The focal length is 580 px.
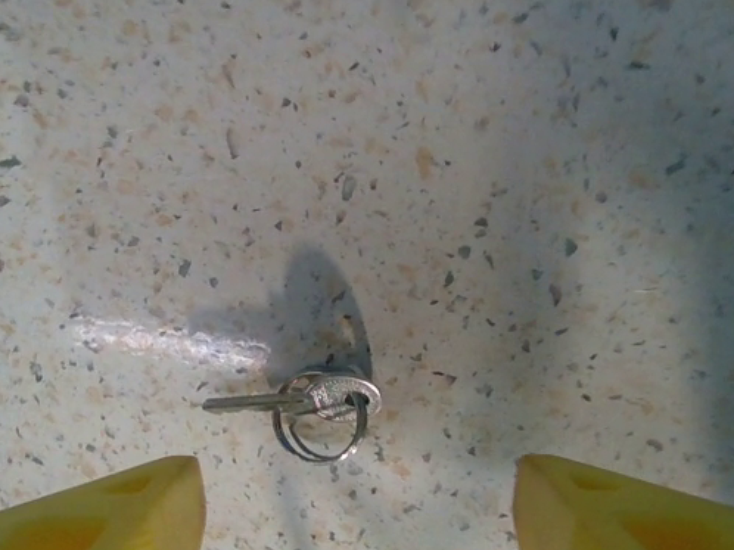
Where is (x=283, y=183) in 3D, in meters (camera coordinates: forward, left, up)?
(0.122, 0.018, 0.019)

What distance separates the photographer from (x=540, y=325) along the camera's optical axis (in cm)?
12.0

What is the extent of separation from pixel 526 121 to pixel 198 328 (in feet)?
0.274

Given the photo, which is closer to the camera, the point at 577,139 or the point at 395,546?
the point at 577,139

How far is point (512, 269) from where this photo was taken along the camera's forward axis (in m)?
0.119

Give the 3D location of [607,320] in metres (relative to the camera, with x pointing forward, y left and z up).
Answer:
(0.118, -0.049, -0.009)

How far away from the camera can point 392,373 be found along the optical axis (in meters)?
0.127

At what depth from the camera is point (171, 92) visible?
12.1cm

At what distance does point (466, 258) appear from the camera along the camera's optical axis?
0.120 m

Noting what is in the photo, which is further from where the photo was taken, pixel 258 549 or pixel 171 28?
pixel 258 549

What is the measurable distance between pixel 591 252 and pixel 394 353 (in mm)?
45

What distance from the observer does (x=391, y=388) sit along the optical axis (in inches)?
5.02

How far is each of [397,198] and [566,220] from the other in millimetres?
34

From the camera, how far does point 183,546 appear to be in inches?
3.30

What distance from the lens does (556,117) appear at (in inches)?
4.42

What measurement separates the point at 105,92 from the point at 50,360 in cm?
6.6

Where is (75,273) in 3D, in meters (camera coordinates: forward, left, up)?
(0.133, 0.068, 0.000)

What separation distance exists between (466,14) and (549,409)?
82 millimetres

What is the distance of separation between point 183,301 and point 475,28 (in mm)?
85

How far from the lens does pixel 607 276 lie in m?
0.117
